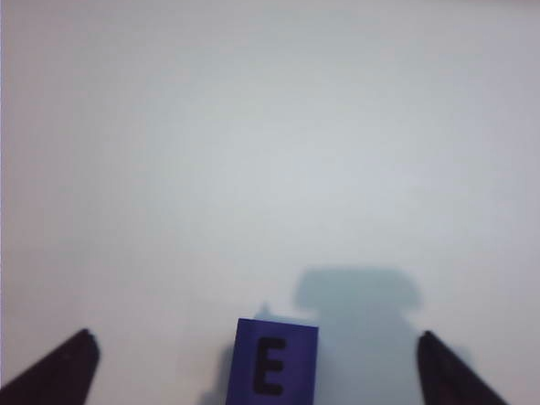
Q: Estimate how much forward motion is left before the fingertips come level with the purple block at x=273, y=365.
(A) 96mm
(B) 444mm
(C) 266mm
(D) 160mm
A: A
